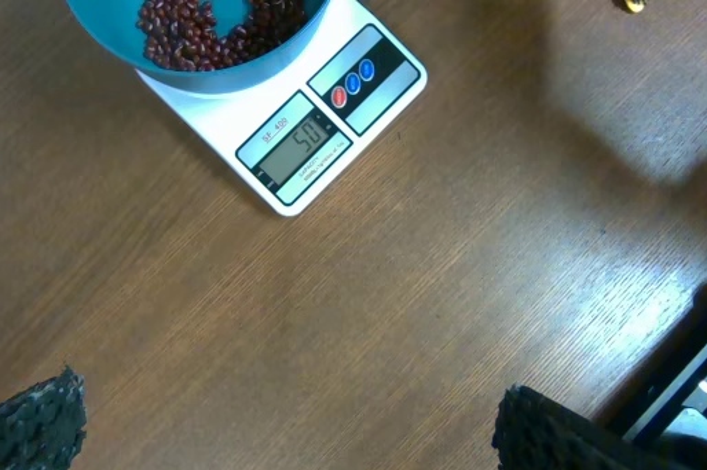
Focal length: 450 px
**Question:** Sideways distance, fingertips to the scale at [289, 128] in m?
**Answer:** 0.006 left

